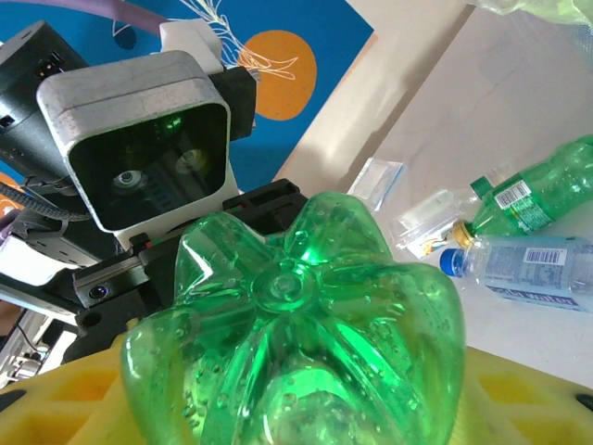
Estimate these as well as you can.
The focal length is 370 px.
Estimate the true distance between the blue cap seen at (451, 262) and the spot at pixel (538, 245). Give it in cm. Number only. 10
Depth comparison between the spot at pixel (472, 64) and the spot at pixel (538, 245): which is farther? spot at pixel (472, 64)
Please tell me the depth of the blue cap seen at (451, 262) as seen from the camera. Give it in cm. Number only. 41
